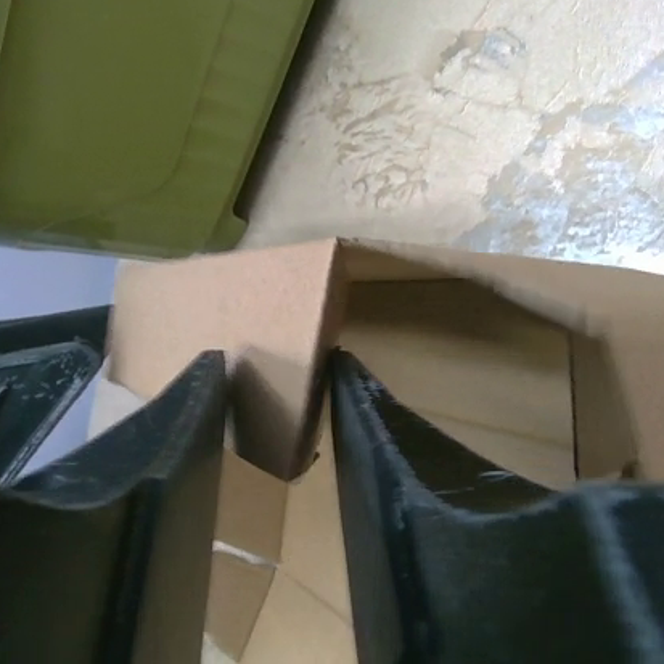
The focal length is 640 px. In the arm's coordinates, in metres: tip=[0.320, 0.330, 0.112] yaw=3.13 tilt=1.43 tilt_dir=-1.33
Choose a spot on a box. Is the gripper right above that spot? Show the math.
Box: pixel (566, 370)
Where the gripper would land: (275, 363)
Offset right in the image ≈ 0.009 m
Offset up in the image ≈ 0.009 m
Image right, in the arm's axes = (cos(yaw), sin(yaw)) = (cos(3.13), sin(3.13)) = (-1.000, 0.012)
Image up, in the arm's axes = (-sin(yaw), cos(yaw)) = (-0.012, -1.000)
Move = offset right * image right + offset up * image up = 0.009 * (-1.000, 0.012) + 0.009 * (-0.012, -1.000) = (-0.009, -0.009) m
New position = tip + move = (0.320, 0.330) + (-0.009, -0.009) = (0.311, 0.321) m
Distance to move = sqrt((-0.009)^2 + (-0.009)^2) = 0.013 m
Lined up (within 0.02 m)? 0.013 < 0.02, so yes
